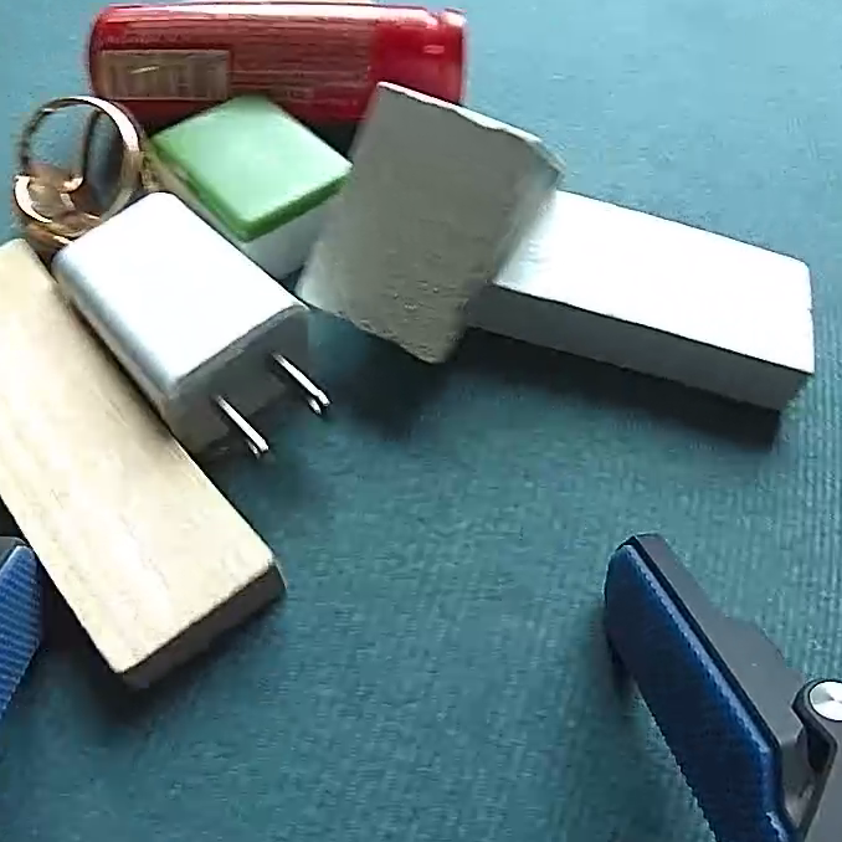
(1) Which side edge of the image, right or left, would the white charger plug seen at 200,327 reach first if pushed sideways along the shortest route out?
Solution: left
(2) Would the wooden block seen at 152,556 have a bigger row number than the white charger plug in an image array where row 0 is the top?
Solution: yes
(3) After spinning the image half a turn, is the white charger plug on the right-hand side?
Solution: yes
